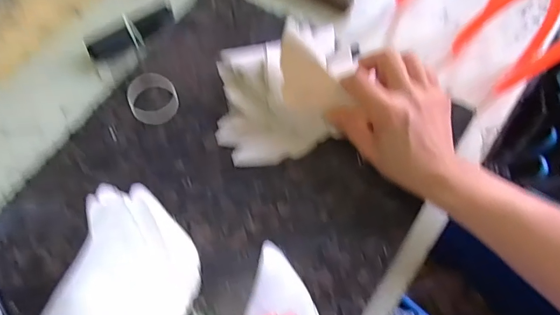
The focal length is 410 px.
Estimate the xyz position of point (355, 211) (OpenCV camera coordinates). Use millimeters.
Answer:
(72, 53, 397)

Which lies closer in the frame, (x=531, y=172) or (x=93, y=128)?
(x=93, y=128)

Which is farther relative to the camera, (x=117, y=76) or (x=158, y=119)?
(x=117, y=76)

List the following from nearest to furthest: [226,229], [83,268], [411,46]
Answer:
[83,268], [226,229], [411,46]

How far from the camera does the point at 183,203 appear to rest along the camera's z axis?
41.1 cm

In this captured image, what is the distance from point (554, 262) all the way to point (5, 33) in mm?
621

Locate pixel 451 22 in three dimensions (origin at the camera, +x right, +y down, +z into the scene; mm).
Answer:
(211, -165, 511)

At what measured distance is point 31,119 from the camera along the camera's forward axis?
48.7 cm

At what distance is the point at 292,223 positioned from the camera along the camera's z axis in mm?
398

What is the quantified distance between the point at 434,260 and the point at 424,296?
0.098m

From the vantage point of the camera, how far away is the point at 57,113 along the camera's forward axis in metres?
0.491

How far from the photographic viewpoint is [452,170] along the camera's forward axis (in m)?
0.374

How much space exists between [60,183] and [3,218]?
62mm

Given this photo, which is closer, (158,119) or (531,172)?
(158,119)

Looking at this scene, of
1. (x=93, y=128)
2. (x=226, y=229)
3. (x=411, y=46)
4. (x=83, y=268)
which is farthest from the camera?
(x=411, y=46)

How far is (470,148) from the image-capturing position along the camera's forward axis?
44.1 cm

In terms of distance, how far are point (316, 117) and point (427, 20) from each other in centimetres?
21.8

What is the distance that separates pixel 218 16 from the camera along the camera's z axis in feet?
1.661

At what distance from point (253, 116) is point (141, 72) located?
14.8 centimetres

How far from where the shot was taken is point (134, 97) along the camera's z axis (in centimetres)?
46.1

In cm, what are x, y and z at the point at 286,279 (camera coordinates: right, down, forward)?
(0.6, 11.0, 37.1)

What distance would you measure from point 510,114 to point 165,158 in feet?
1.259

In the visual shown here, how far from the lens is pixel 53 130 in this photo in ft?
1.593
